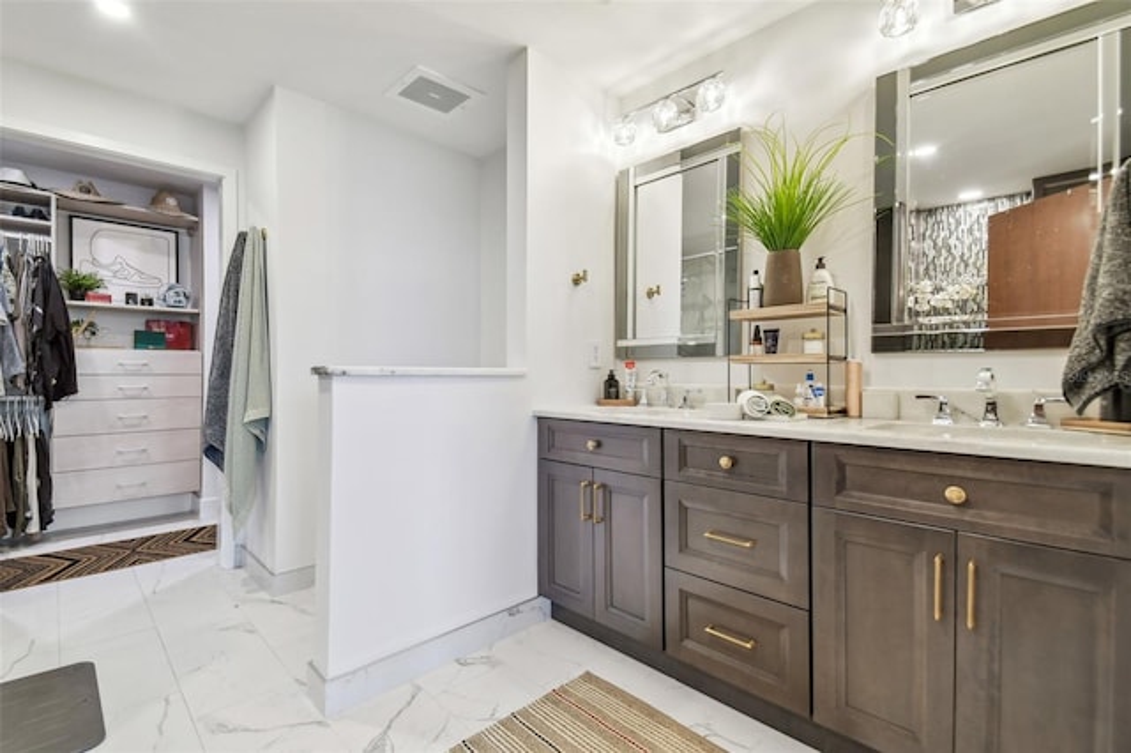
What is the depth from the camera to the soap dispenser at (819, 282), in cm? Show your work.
Edges: (824, 256), (811, 302)
Real span across the view ≈ 17.0 cm
Apparent span = sqrt((824 - 811)^2 + (302 - 256)^2) = 48 px
Focal length ≈ 520 px
Distance = focal length * real span / apparent span = 520 * 17.0 / 48 = 184.2 cm
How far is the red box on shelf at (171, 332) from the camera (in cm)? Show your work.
Edges: (144, 327), (195, 330)
Real span across the view ≈ 37.8 cm
Apparent span = sqrt((195 - 144)^2 + (330 - 327)^2) = 51 px
Distance = focal length * real span / apparent span = 520 * 37.8 / 51 = 385.4 cm
